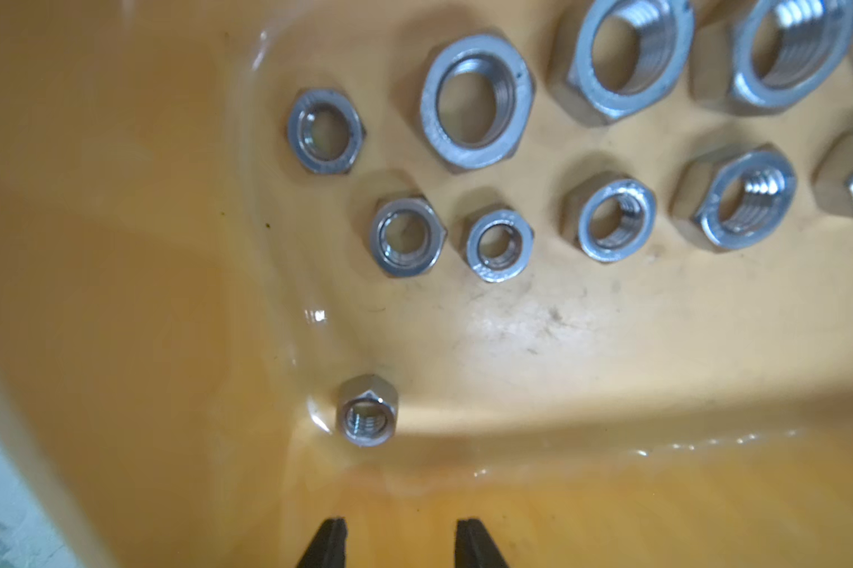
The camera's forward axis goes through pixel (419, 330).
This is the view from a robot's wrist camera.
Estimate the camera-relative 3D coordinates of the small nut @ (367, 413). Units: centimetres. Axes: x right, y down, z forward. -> (-1.3, 2.8, 13.0)
